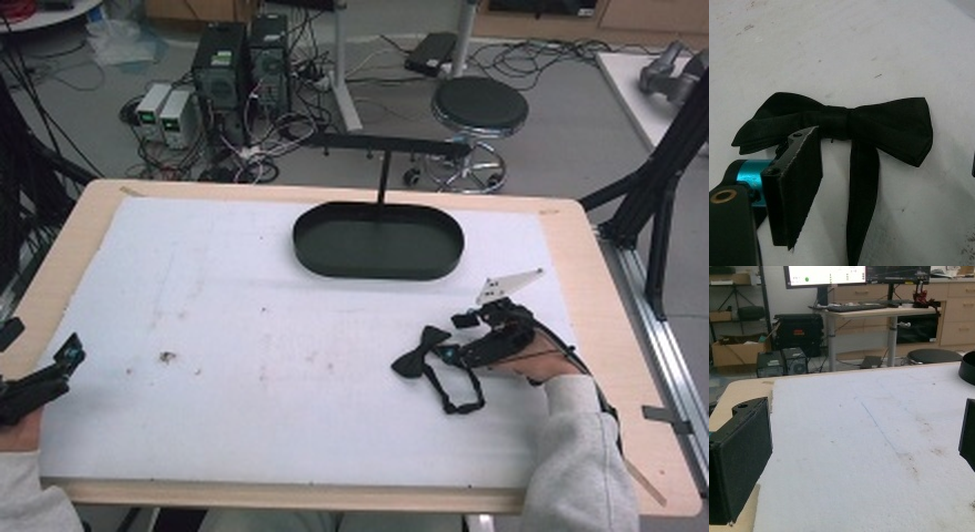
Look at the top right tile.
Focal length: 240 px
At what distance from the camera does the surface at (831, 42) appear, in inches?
6.8
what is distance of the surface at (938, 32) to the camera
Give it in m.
0.150
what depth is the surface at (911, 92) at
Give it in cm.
13.4
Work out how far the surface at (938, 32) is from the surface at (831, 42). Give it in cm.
7.3
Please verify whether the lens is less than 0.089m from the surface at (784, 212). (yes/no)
Yes.
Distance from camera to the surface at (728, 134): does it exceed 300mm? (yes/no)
No.
